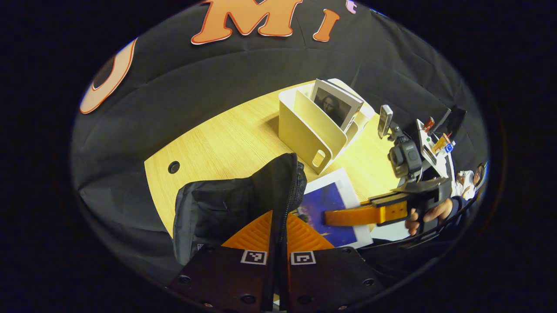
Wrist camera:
the white bookshelf seen at [304, 130] or the wooden table seen at [226, 139] farther away ... The wooden table.
more remote of the black schoolbag seen at [235, 204] and the surface at [206, 111] ... The surface at [206, 111].
the surface at [250, 101] camera range ... 61.0 centimeters.
the surface at [365, 130] camera distance ... 57.1 centimeters.
additional distance the surface at [308, 74] beyond the surface at [209, 94] ... 21.7 centimeters.
3D dist the surface at [365, 130] to the wooden table seen at [226, 139] ... 63.6 centimeters.
